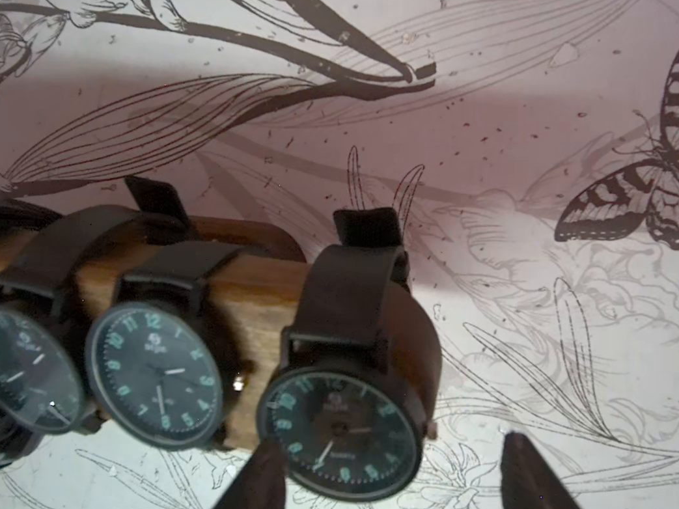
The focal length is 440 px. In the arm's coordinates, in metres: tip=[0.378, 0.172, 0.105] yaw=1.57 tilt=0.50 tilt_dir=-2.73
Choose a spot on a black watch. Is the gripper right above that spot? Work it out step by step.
Black watch: pixel (340, 408)
Where the gripper would land: (400, 450)
Gap right in the image ≈ -0.013 m
Gap up in the image ≈ 0.009 m
Image right, in the arm's axes = (cos(yaw), sin(yaw)) = (cos(1.57), sin(1.57)) = (0.001, 1.000)
Image up, in the arm's axes = (-sin(yaw), cos(yaw)) = (-1.000, 0.001)
Move = gap right × image right + gap up × image up = -0.013 × (0.001, 1.000) + 0.009 × (-1.000, 0.001) = (-0.009, -0.013) m
Goal = tip + move = (0.378, 0.172) + (-0.009, -0.013) = (0.369, 0.159) m
Length of the move = √((-0.009)² + (-0.013)²) = 0.016 m
Lined up (within 0.02 m)? 0.016 < 0.02, so yes
